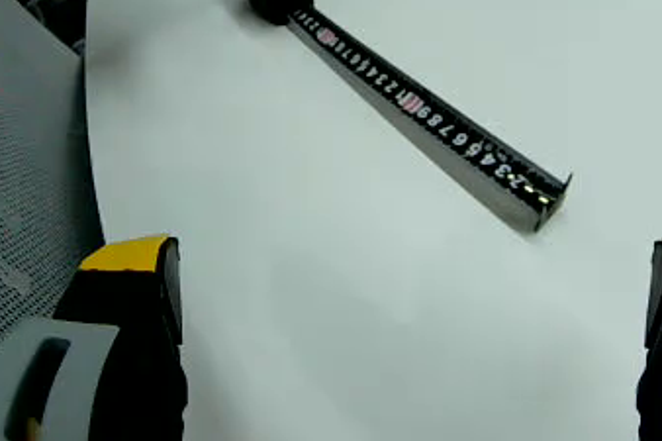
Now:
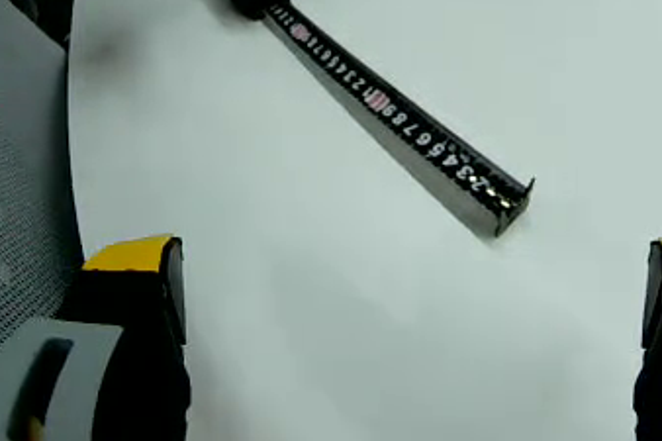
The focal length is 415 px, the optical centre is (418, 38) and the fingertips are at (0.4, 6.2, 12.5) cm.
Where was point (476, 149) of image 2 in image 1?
[513, 148]
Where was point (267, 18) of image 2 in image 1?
[291, 23]
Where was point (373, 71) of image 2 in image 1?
[404, 74]
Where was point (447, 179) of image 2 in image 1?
[486, 177]
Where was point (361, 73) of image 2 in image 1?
[393, 76]
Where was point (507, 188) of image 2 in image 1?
[545, 184]
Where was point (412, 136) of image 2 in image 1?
[448, 136]
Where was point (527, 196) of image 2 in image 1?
[564, 192]
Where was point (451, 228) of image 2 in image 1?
[484, 225]
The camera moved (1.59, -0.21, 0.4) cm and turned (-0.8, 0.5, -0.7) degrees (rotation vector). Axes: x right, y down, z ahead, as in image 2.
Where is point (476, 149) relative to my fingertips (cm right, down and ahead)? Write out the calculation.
In image 1: (513, 148)
Lens distortion: small
Corrected for the turn = (513, 148) rotated by (0.8, -0.5, 0.7) degrees = (508, 143)
Parallax in x = 508 − 476 = 32 px
Pixels from centre = 508 − 418 = 90 px
Depth = (focal length × move right − pixels from centre × move ahead) / parallax = (415 × 1.59 − 90 × 0.4) / 32 = (659.85 − 36) / 32 = 623.85 / 32 = 19.5 cm
Right of the camera ≈ 2.9 cm
Down from the camera ≈ 5.4 cm
From the fingertips = (right, down, depth) − fingertips = (2.9, 5.4, 19.5) − (0.4, 6.2, 12.5) = (2.5, -0.8, 7.0) cm
Is that point where the fingertips would close? no
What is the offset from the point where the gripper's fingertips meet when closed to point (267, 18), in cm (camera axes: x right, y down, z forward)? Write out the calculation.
In image 1: (291, 23)
Lens distortion: too large to triangulate
Depth by eye ≈ 32.5 cm
Right of the camera ≈ -12.4 cm
Down from the camera ≈ -1.6 cm
From the fingertips = (right, down, depth) − fingertips = (-12.4, -1.6, 32.5) − (0.4, 6.2, 12.5) = (-12.8, -7.8, 20.0) cm
Is that point where the fingertips would close? no
